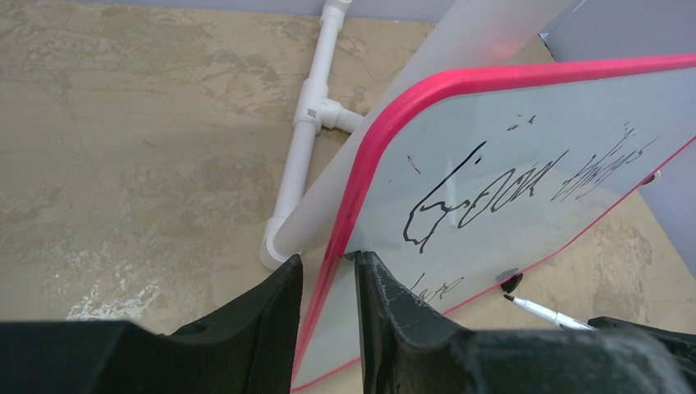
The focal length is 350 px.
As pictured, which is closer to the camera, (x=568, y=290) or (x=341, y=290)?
(x=341, y=290)

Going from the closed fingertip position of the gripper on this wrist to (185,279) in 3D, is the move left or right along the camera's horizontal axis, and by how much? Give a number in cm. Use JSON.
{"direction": "left", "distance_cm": 14.3}

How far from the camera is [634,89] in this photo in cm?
15.7

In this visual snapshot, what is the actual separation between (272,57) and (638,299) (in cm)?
67.1

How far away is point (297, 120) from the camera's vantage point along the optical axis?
412 mm

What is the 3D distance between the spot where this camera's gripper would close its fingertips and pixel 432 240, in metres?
0.062

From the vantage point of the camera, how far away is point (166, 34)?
412 millimetres

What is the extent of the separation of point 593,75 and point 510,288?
374 millimetres

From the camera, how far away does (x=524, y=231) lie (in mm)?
272

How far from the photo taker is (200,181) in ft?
1.172

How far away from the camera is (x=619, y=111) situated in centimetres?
16.9

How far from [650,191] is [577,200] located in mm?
615

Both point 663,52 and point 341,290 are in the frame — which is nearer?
point 341,290

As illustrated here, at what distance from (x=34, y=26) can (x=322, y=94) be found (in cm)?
30.2

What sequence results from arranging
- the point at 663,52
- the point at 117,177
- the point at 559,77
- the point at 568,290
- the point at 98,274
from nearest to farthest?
the point at 559,77, the point at 98,274, the point at 117,177, the point at 568,290, the point at 663,52

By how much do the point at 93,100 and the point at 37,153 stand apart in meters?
0.073

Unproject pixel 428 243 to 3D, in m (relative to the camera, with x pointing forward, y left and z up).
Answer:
(0.185, -0.039, -0.023)

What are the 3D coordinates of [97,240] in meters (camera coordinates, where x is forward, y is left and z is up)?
(0.301, 0.221, -0.035)

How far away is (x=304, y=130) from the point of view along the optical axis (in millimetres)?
404

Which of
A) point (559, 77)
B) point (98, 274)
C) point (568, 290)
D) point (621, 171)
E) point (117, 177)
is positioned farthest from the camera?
point (568, 290)

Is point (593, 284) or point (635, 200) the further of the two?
point (635, 200)

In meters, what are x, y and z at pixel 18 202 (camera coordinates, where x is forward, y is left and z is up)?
(0.291, 0.279, -0.002)

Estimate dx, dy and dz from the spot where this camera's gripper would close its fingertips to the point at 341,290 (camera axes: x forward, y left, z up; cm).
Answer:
(2.6, -0.2, -2.0)

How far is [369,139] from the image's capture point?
0.331 feet

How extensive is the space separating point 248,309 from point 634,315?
66.6 cm

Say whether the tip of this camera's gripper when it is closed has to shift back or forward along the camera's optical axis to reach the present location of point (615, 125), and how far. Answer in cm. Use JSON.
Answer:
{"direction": "forward", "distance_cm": 3.4}

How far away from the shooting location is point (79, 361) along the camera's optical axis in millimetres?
32
